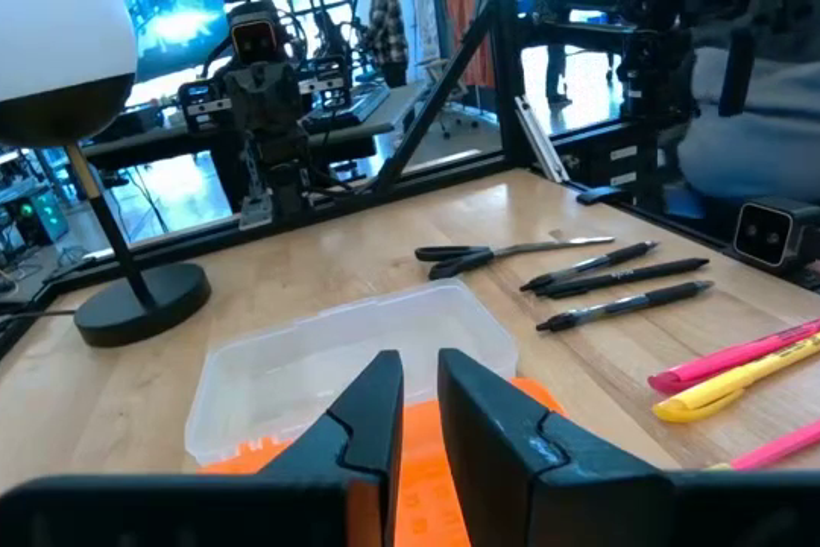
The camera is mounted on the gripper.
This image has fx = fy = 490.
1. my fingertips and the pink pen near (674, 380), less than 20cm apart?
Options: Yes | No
No
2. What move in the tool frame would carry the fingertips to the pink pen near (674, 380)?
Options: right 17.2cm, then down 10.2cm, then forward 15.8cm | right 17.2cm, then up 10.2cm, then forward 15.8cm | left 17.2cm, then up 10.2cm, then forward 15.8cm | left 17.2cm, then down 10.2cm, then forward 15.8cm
right 17.2cm, then down 10.2cm, then forward 15.8cm
